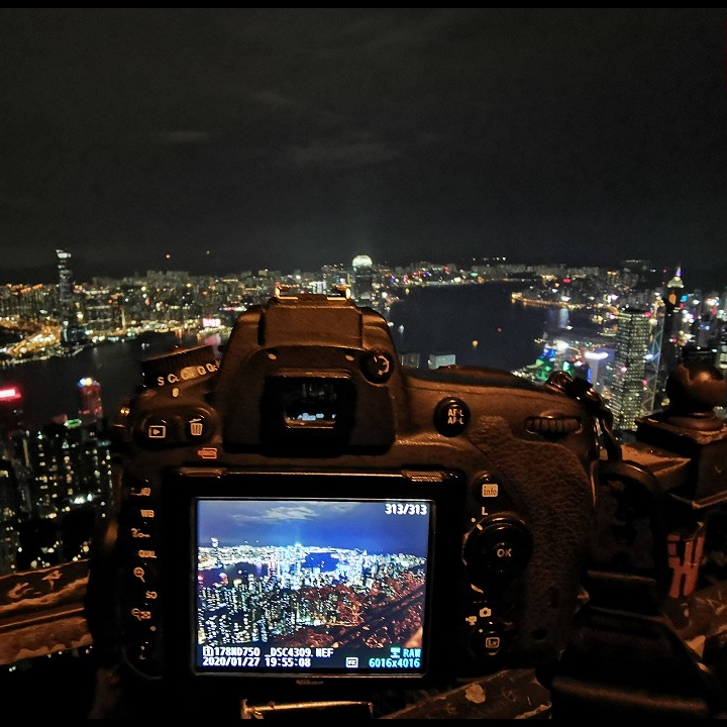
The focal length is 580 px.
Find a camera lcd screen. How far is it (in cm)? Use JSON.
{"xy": [311, 586], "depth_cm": 16.6}
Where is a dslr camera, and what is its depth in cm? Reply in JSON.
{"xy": [334, 518], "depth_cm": 16.0}
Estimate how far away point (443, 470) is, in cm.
16.0
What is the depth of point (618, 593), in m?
0.166
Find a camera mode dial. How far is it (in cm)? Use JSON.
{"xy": [180, 368], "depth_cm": 16.9}
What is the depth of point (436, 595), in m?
0.163
